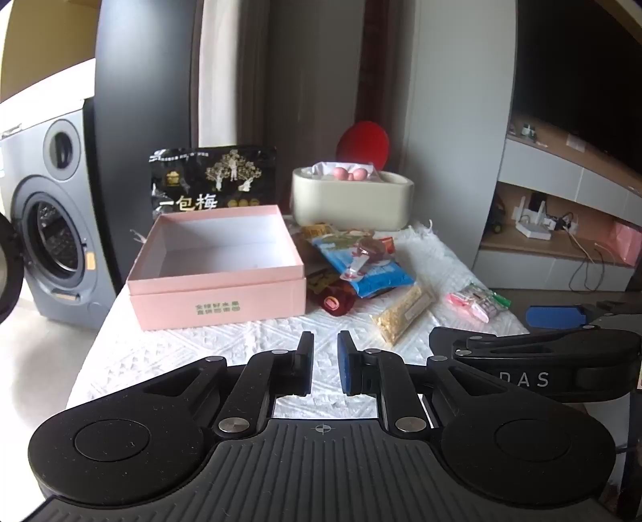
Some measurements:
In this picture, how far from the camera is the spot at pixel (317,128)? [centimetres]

The spot at pixel (317,128) sits about 87.3 centimetres away.

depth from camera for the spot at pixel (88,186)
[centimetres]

Maybe 63.4 centimetres.

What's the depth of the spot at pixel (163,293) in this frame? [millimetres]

283 millimetres from the camera.

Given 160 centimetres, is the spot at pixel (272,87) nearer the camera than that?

yep

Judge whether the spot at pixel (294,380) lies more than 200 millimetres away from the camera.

nope

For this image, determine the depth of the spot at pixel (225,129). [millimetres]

The spot at pixel (225,129) sits about 533 millimetres away.

